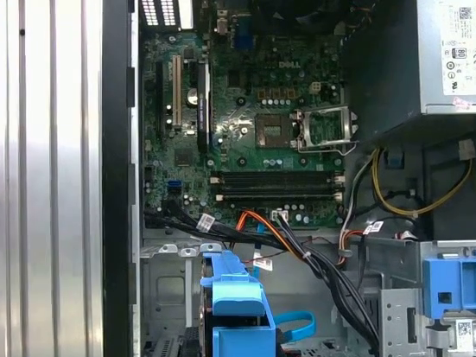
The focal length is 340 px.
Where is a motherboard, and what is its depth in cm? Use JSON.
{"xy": [244, 130], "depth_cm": 41.7}
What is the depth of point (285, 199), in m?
0.406
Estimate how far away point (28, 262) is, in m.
0.428
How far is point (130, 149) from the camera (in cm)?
26.3
